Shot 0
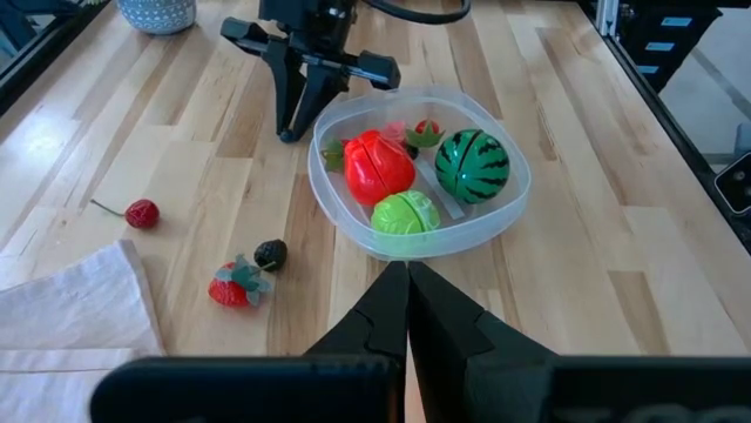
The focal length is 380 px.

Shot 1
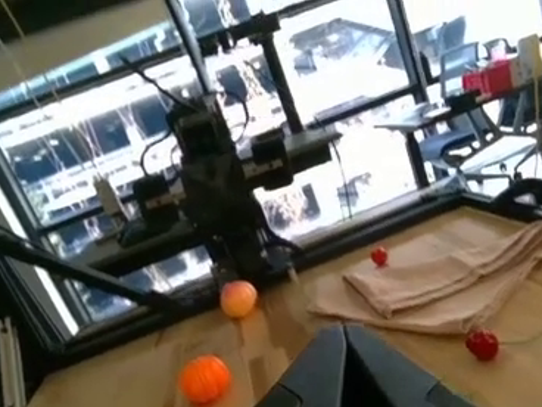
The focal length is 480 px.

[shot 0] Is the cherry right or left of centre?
left
